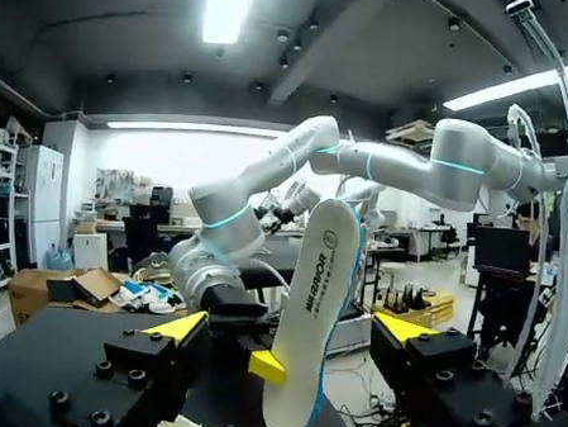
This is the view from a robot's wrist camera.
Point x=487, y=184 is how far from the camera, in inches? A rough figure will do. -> Approx. 19 inches
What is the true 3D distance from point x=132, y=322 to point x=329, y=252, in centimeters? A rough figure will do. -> Approx. 62 centimeters
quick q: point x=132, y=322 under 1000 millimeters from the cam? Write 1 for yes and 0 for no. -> 1
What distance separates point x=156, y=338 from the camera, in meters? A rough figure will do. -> Approx. 0.08 meters
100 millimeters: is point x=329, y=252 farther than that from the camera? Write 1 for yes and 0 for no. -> 1
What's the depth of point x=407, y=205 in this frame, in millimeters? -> Approx. 5804 millimeters
